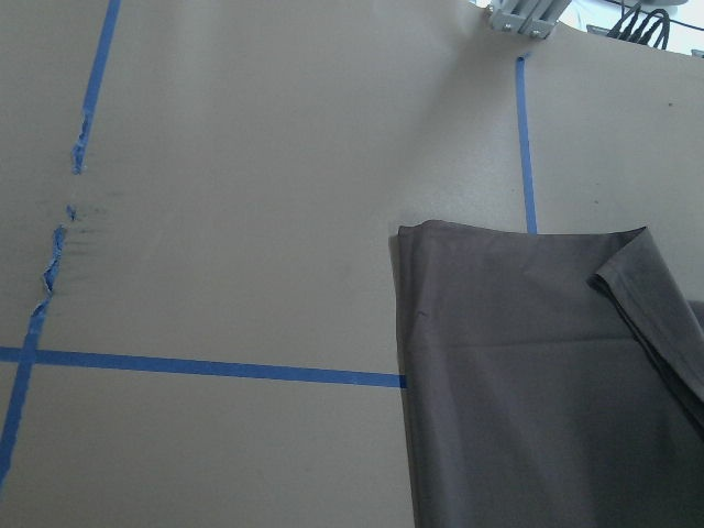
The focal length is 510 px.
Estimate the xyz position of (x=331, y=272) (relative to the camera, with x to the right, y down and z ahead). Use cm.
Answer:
(-1.7, 0.4, 42.6)

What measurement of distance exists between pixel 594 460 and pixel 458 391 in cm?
12.9

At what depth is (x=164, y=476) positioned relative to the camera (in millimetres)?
353

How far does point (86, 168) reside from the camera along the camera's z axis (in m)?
0.409

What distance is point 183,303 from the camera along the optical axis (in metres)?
0.392

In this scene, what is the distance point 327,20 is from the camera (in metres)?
0.507

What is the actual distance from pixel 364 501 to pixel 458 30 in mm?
465

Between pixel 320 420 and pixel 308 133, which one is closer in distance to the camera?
pixel 320 420

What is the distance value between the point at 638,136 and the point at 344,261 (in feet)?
1.188

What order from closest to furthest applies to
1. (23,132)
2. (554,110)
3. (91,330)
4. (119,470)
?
(119,470) < (91,330) < (23,132) < (554,110)

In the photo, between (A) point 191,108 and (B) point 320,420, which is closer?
(B) point 320,420

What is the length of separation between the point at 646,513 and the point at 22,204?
1.813 ft

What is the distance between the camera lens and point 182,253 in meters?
0.404

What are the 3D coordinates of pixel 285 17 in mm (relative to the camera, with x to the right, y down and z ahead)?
(-65, -244, 498)

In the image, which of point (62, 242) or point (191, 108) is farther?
point (191, 108)

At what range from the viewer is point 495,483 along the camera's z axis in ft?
1.303

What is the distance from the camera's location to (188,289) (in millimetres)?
396

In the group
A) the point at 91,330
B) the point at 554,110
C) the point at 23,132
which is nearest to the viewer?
the point at 91,330

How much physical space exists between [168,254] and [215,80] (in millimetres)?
169

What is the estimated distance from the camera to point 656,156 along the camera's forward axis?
54.6cm

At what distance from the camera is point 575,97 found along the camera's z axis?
1.795 feet

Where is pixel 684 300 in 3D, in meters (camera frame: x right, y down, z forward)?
(0.319, 0.032, 0.490)

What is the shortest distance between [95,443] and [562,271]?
407 mm
